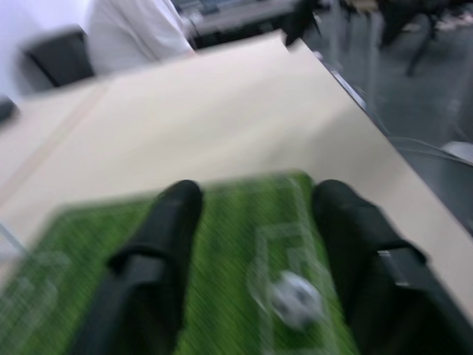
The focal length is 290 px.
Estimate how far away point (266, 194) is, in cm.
24.7
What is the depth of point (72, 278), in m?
0.231
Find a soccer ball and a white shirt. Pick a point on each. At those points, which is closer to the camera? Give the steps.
Soccer ball: at (296, 301), depth ~ 16.3 cm
White shirt: at (134, 33), depth ~ 93.1 cm
Compare the depths: 16.3 < 93.1
Closer: soccer ball
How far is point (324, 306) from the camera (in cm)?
15.7
